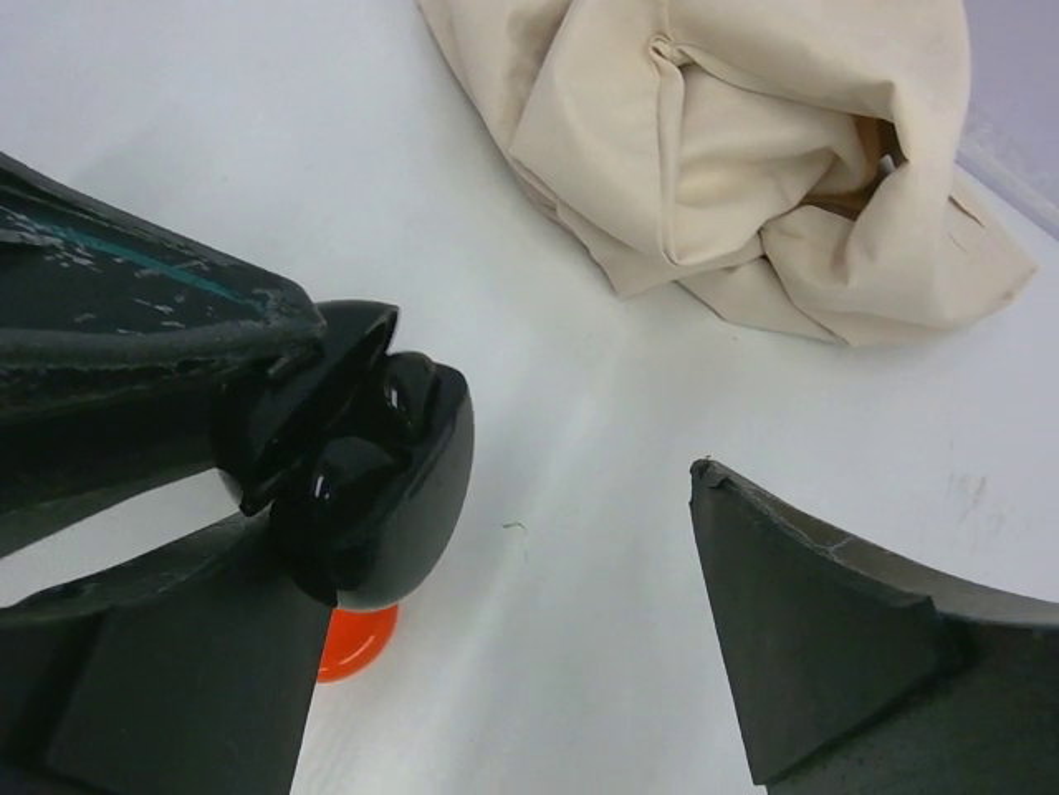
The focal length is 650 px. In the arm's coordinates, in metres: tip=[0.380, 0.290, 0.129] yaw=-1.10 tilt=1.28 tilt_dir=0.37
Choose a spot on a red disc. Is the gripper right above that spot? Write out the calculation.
Red disc: at (358, 636)
Where the gripper would land: (427, 545)
Error right in the picture ≈ -0.025 m
Error up in the picture ≈ -0.034 m
Picture right, in the arm's axes = (cos(yaw), sin(yaw)) = (cos(-1.10), sin(-1.10)) = (0.454, -0.891)
Picture up, in the arm's axes = (-sin(yaw), cos(yaw)) = (0.891, 0.454)
Move = error right × picture right + error up × picture up = -0.025 × (0.454, -0.891) + (-0.034) × (0.891, 0.454) = (-0.042, 0.007) m
New position = tip + move = (0.380, 0.290) + (-0.042, 0.007) = (0.338, 0.297) m
Distance to move = √((-0.042)² + 0.007²) = 0.043 m
Lined up (within 0.02 m)? 0.043 ≥ 0.02, so no
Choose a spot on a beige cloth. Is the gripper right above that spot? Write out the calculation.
Beige cloth: at (752, 153)
Where the gripper would land: (427, 545)
Error right in the picture ≈ 0.113 m
Error up in the picture ≈ 0.157 m
Picture right, in the arm's axes = (cos(yaw), sin(yaw)) = (cos(-1.10), sin(-1.10)) = (0.454, -0.891)
Picture up, in the arm's axes = (-sin(yaw), cos(yaw)) = (0.891, 0.454)
Move = error right × picture right + error up × picture up = 0.113 × (0.454, -0.891) + 0.157 × (0.891, 0.454) = (0.191, -0.029) m
New position = tip + move = (0.380, 0.290) + (0.191, -0.029) = (0.571, 0.261) m
Distance to move = √(0.191² + (-0.029)²) = 0.193 m
Lined up (within 0.02 m)? 0.193 ≥ 0.02, so no
